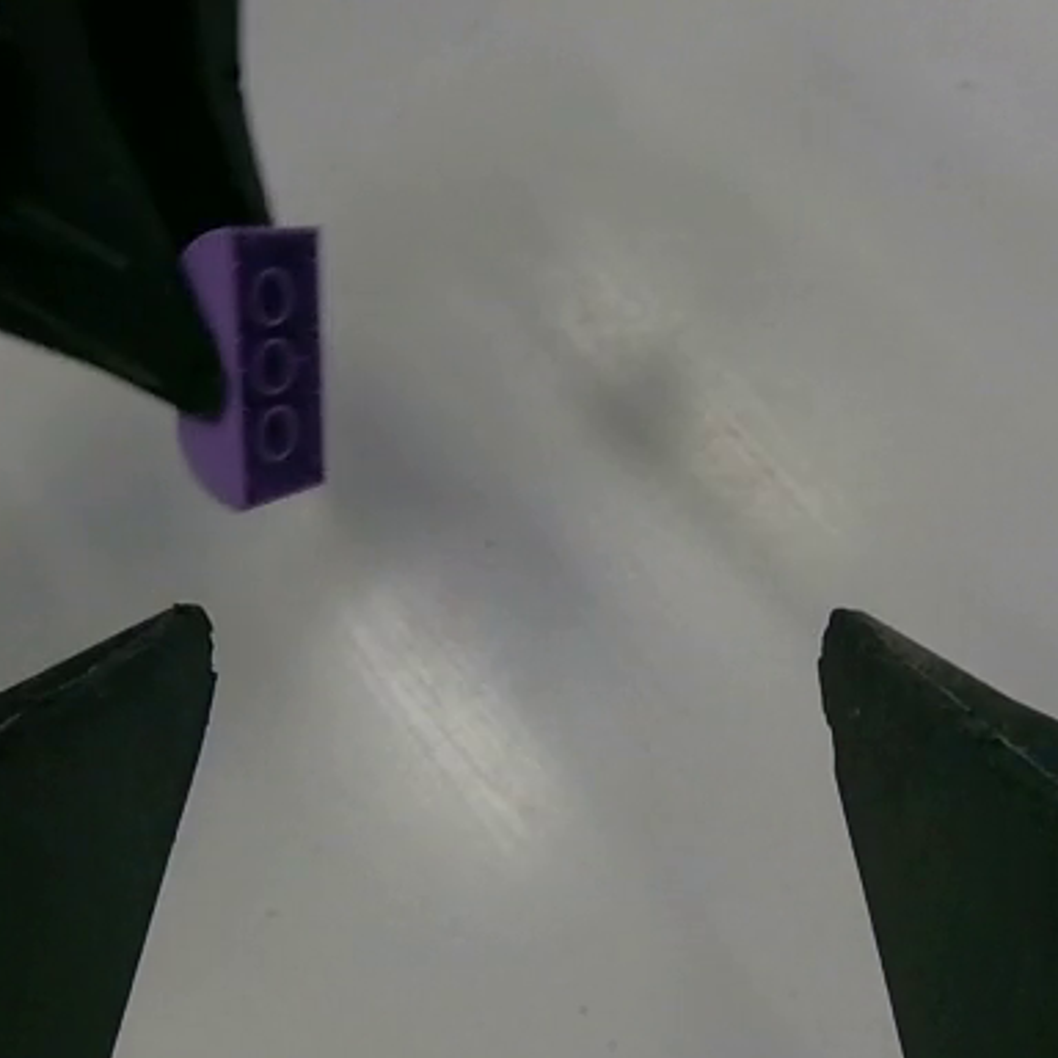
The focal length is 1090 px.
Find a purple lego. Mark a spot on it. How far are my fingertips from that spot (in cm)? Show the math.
Where the fingertips would meet: at (512, 633), depth ≈ 14.9 cm
Purple lego: at (257, 455), depth ≈ 24.8 cm
Forward = object depth − fingertip depth = 24.8 − 14.9 = 9.9 cm
Right of the fingertips ≈ -6.2 cm
Down from the fingertips ≈ -2.8 cm
Total distance = √(forward² + right² + down²) = √(9.9² + (-6.2)² + (-2.8)²) = 12.0 cm
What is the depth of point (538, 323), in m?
0.469
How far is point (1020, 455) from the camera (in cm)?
39.9
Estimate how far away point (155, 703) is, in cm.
13.0
